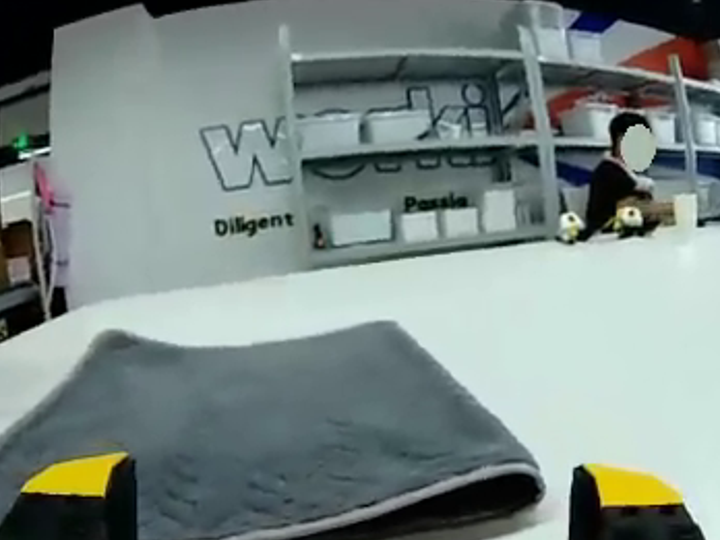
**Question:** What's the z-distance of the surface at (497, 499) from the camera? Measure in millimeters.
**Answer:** 189

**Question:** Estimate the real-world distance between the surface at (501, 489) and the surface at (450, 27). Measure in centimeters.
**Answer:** 340.9

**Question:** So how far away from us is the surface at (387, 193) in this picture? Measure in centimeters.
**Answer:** 293.6

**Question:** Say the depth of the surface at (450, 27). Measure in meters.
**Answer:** 2.924

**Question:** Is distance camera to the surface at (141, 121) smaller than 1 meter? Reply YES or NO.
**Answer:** NO.

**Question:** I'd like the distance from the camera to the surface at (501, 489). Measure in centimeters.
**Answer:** 19.4

